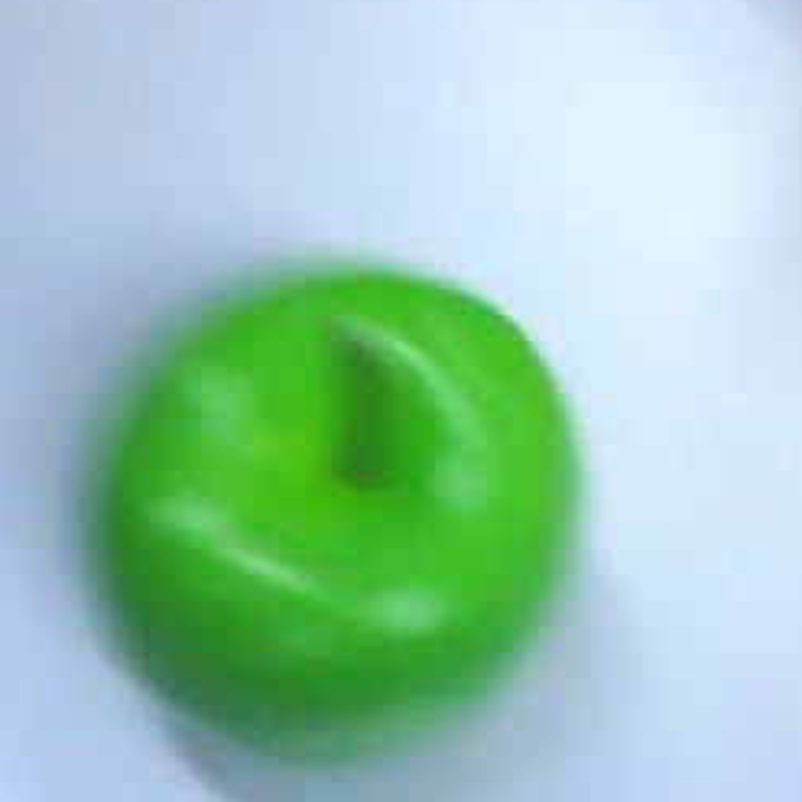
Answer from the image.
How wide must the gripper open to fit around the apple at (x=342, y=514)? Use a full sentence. A gripper closing on the apple at (x=342, y=514) needs an opening of about 7.6 cm.
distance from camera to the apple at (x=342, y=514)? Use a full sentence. The range from the camera to the apple at (x=342, y=514) is 21.2 cm.
